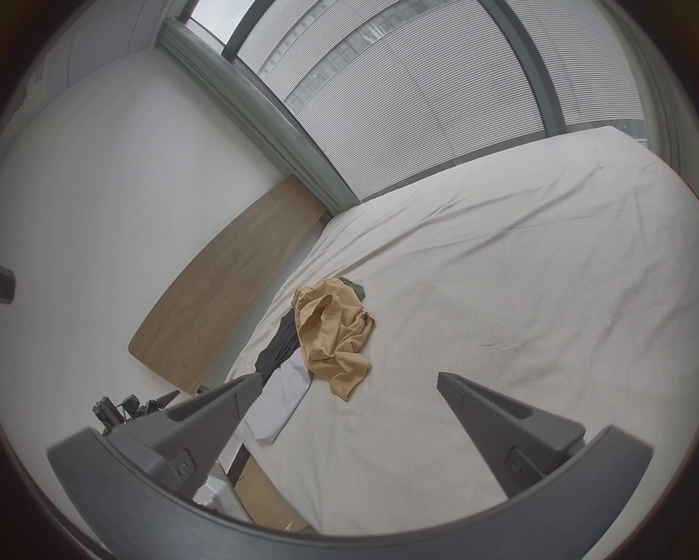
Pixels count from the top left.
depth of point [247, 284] around 96.9 centimetres
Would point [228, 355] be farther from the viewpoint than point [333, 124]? nope
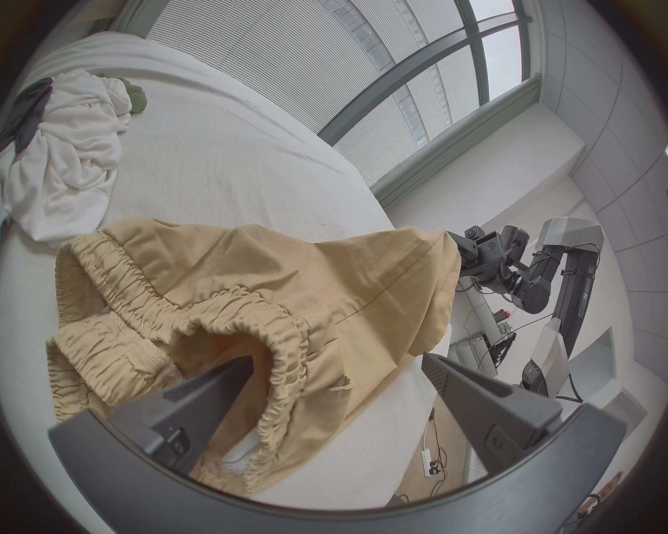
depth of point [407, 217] around 188.0 centimetres
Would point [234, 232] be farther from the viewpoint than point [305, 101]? nope
